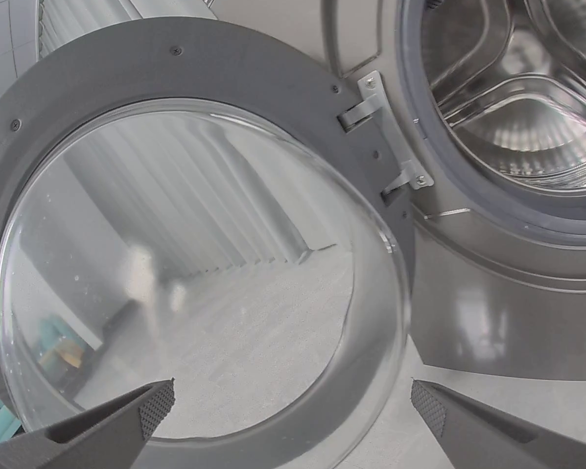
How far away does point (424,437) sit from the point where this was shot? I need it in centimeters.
Its depth is about 33.5cm.

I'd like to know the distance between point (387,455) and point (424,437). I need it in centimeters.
Best guess: 7.4cm.

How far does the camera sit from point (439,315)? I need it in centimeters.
Looks like 36.2cm.

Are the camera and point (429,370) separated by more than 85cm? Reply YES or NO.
NO

